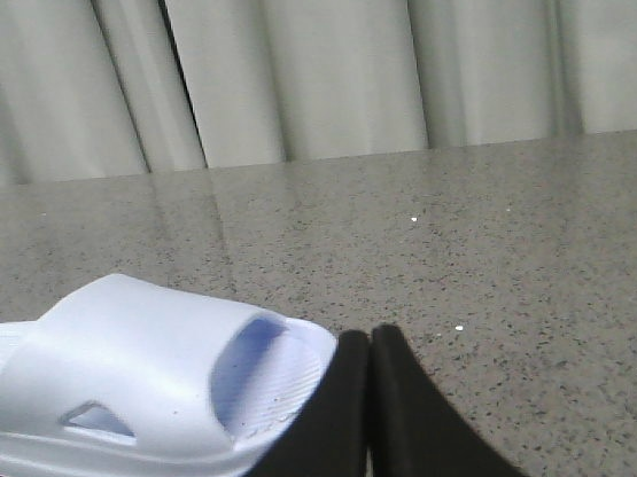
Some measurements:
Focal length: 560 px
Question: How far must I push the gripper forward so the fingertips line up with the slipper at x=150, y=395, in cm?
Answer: 7.8 cm.

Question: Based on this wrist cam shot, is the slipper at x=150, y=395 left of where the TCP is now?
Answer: Yep.

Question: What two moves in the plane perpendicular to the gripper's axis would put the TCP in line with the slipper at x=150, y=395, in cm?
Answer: 8.2 cm to the left, 6.6 cm down.

